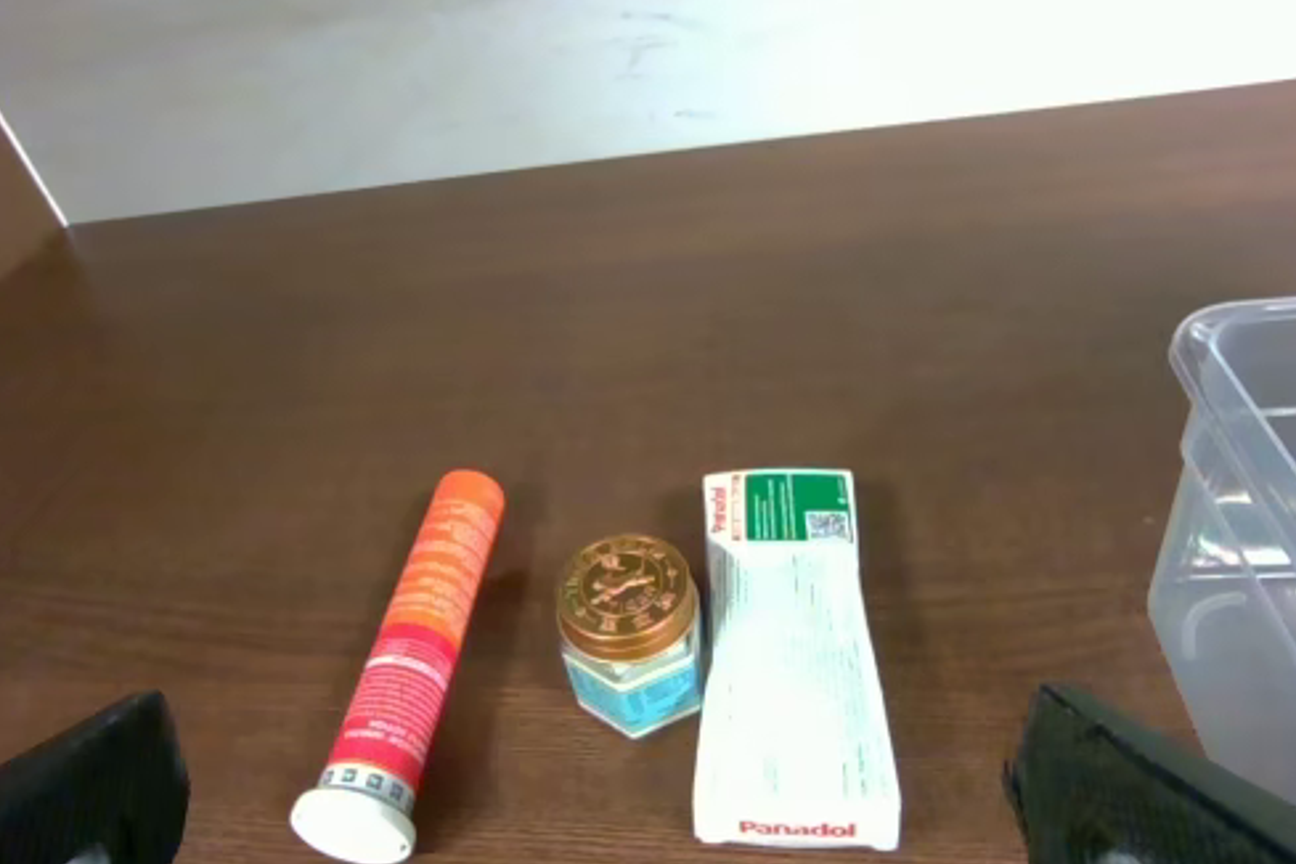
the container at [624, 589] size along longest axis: 2.4in.
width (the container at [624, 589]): 1.5in.
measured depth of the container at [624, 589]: 9.6in.
